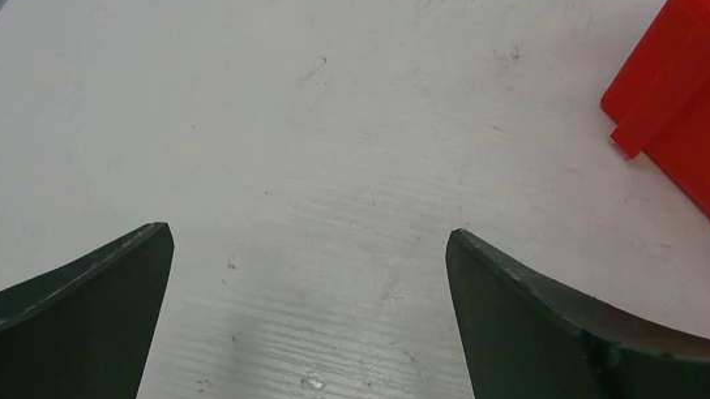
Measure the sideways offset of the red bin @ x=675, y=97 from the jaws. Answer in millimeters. right: 133 millimeters
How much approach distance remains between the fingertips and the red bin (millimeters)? 63 millimeters
